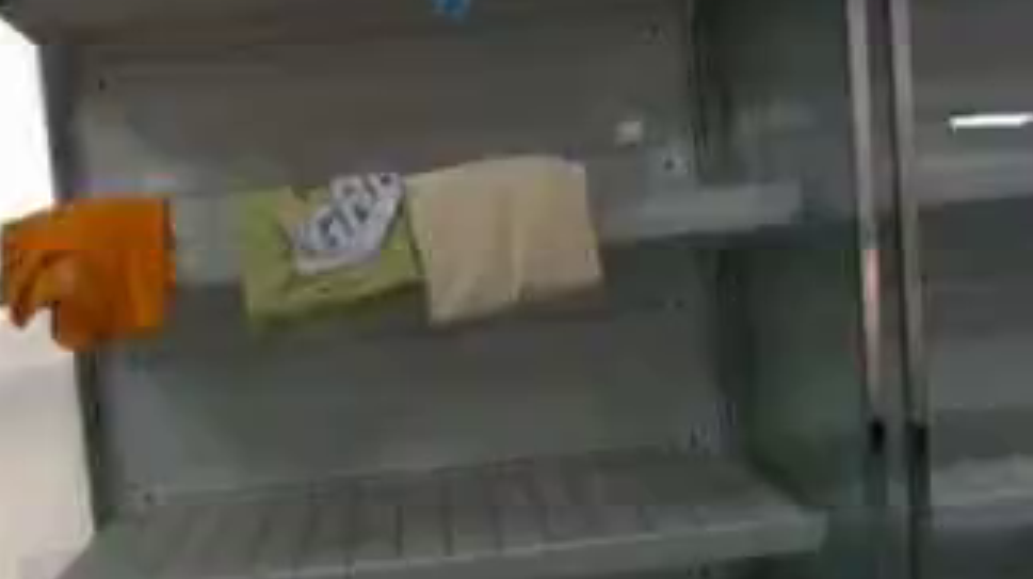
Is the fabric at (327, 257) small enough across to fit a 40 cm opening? Yes.
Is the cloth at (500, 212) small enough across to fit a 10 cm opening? No.
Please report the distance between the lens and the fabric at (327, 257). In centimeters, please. 112.8 cm.
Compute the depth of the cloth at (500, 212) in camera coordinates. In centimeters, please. 113.4 cm.
